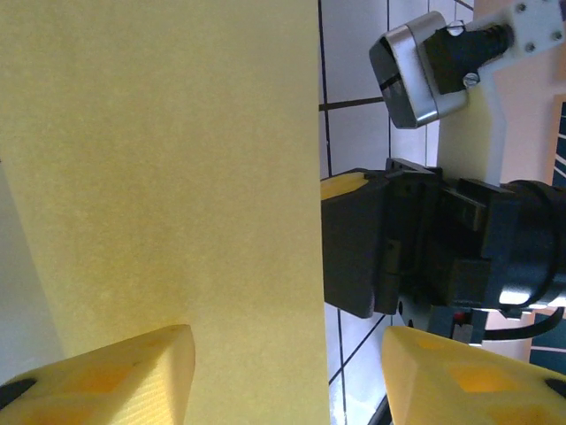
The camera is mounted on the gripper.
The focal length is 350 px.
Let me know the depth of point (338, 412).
It's 28.2 centimeters away.

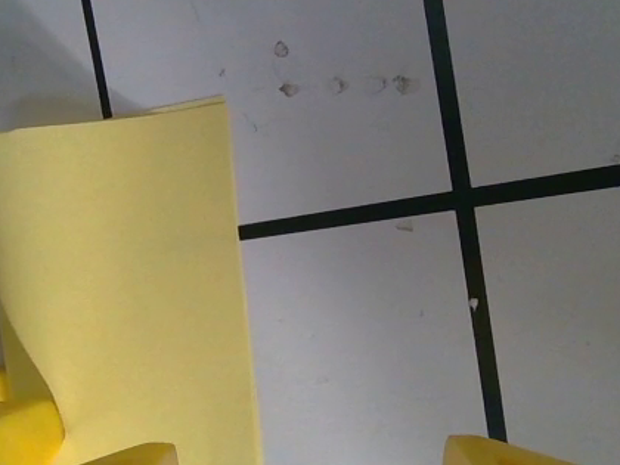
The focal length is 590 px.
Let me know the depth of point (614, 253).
It's 10.9 centimeters away.

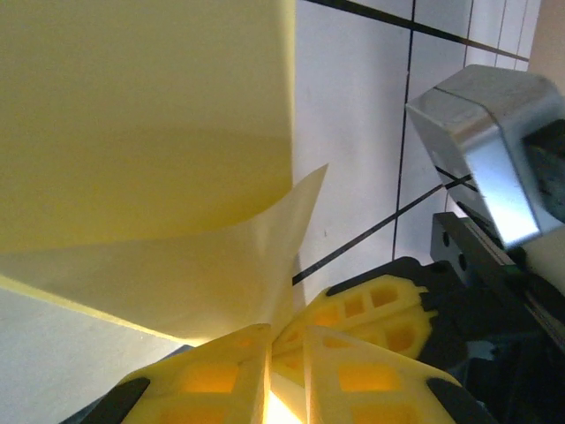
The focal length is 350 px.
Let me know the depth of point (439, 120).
It's 9.2 centimeters away.

